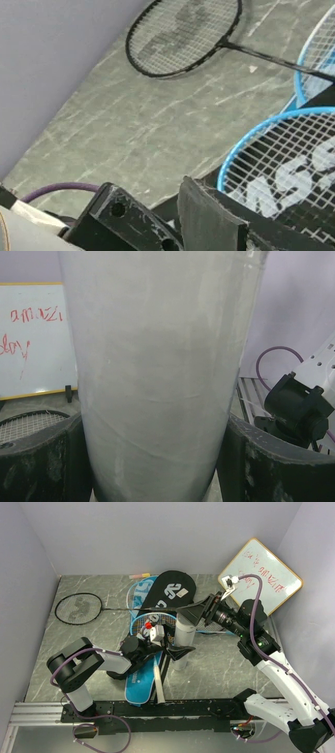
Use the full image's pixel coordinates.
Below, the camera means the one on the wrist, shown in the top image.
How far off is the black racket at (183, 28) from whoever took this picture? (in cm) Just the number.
78.5

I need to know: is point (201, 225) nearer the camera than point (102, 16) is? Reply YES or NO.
YES

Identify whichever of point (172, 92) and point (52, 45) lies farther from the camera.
point (52, 45)

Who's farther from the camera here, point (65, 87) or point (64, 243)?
point (65, 87)

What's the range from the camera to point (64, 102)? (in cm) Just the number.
86.7

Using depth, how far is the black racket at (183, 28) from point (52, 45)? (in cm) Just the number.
24.3

